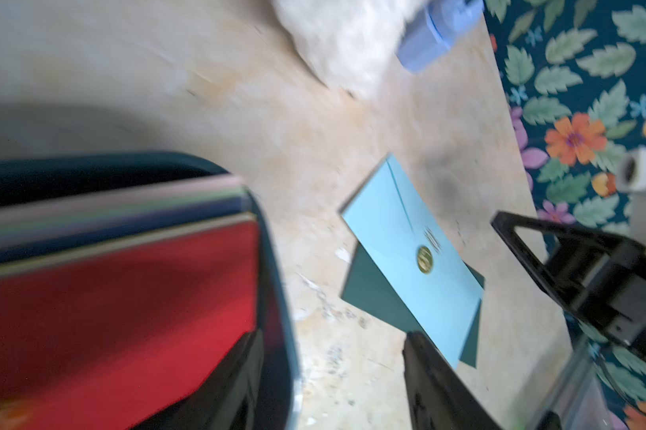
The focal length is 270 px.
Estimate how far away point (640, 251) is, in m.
0.19
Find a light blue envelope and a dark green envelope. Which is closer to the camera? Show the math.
Light blue envelope: pixel (387, 216), depth ≈ 29.5 cm
Dark green envelope: pixel (369, 292), depth ≈ 26.1 cm
Depths: 26.1 < 29.5
Closer to the camera: dark green envelope
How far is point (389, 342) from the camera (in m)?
0.26
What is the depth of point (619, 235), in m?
0.19
